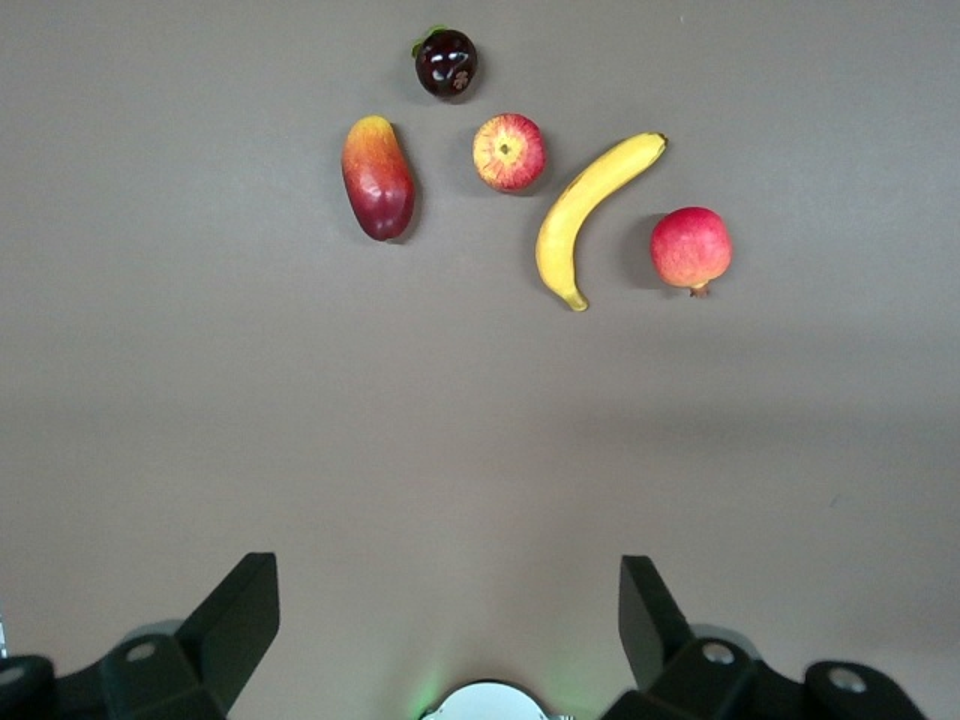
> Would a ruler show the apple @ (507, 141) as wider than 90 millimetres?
no
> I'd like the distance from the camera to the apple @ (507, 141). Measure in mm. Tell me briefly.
Roughly 547 millimetres from the viewpoint.
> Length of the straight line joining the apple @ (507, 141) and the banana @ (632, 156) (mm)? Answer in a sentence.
I get 125 millimetres.
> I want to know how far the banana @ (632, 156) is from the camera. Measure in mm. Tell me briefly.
567 millimetres.
